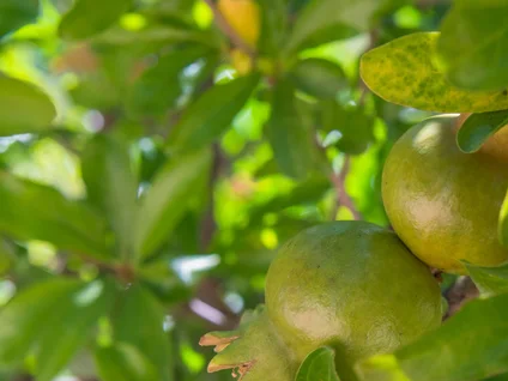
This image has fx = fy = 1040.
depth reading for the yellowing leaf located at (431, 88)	29cm
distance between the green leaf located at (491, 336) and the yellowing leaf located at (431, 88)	8cm
